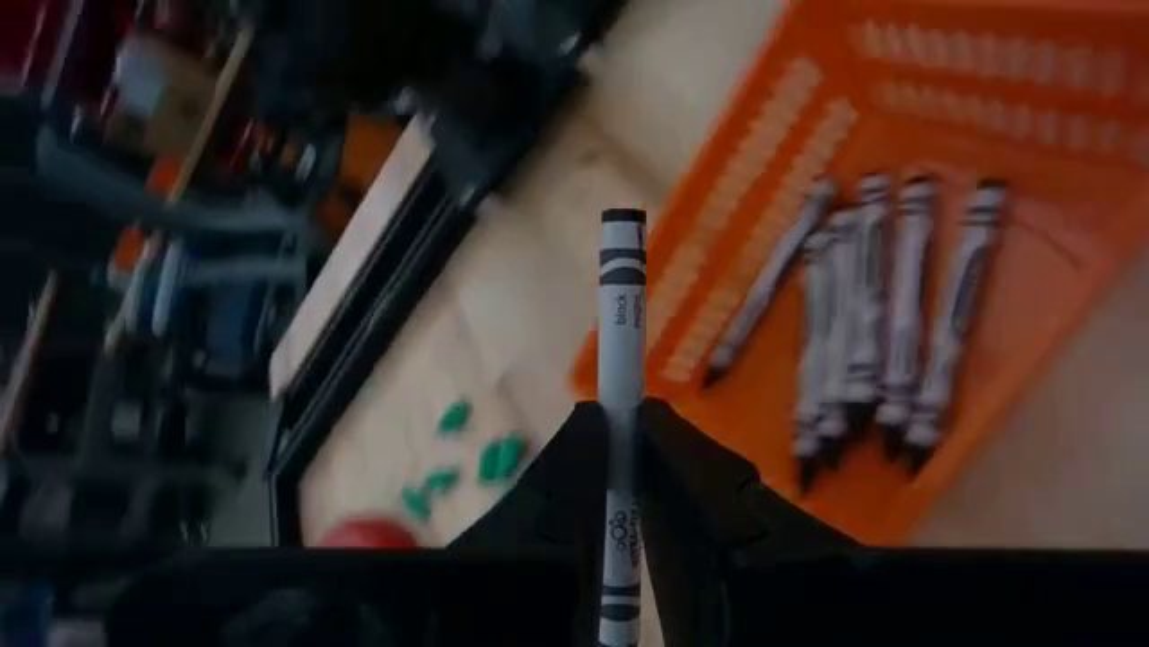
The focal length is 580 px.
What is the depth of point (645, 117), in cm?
29.5
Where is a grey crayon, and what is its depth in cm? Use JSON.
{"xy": [988, 203], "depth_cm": 17.1}
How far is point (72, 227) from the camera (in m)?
2.54
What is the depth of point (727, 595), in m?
0.06
